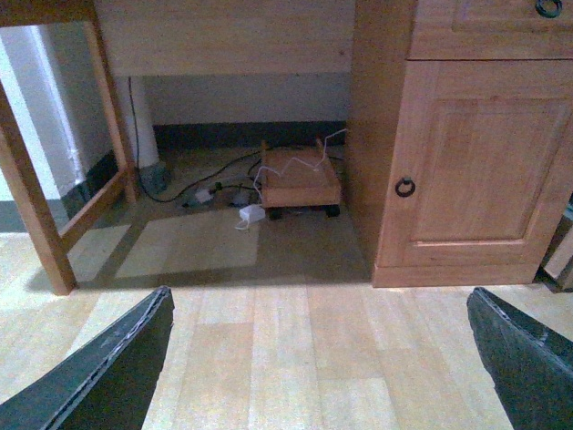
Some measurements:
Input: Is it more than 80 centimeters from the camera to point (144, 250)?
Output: yes
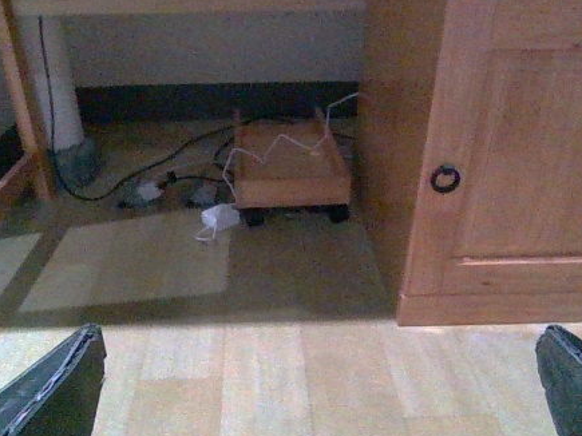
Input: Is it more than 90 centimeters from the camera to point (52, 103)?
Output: yes
